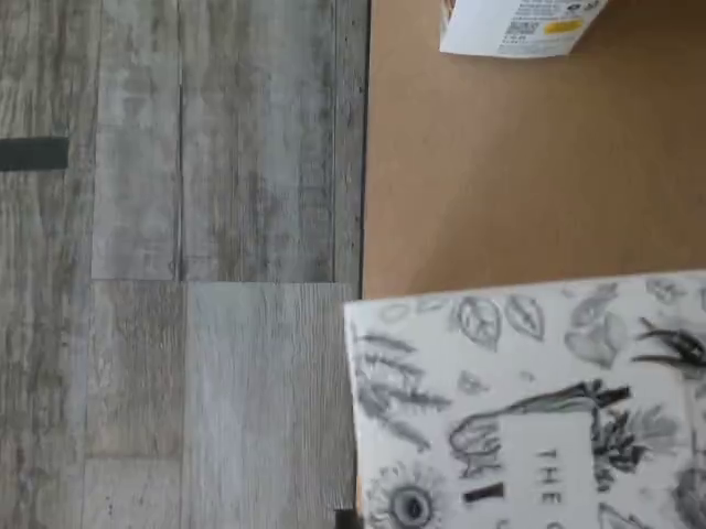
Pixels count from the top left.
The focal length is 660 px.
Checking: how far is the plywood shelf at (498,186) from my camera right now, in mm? 298 mm.
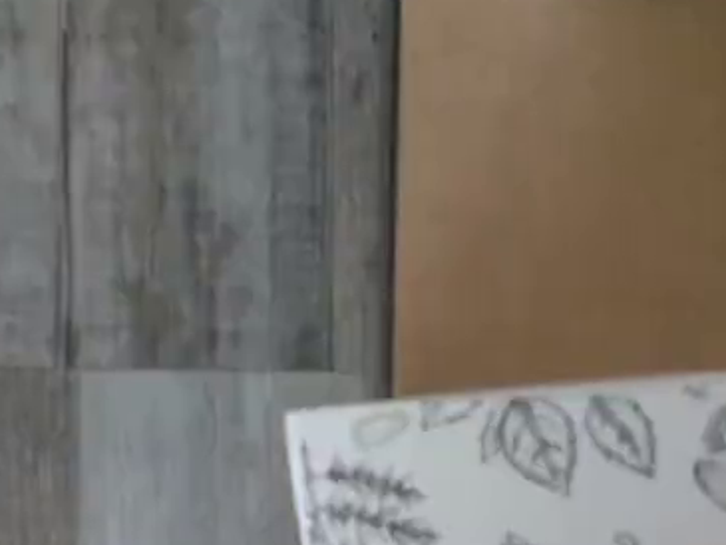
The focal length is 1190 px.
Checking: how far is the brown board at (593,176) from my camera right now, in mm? 317 mm.
